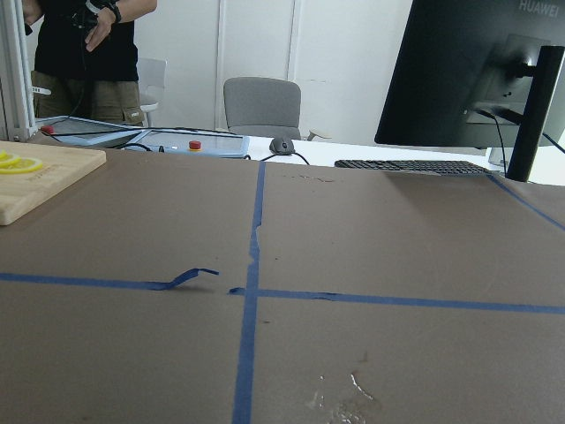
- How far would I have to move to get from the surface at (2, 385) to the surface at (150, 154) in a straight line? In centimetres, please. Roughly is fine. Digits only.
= 49
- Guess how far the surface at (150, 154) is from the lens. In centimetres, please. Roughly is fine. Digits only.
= 67
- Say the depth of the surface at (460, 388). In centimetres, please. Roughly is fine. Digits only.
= 25
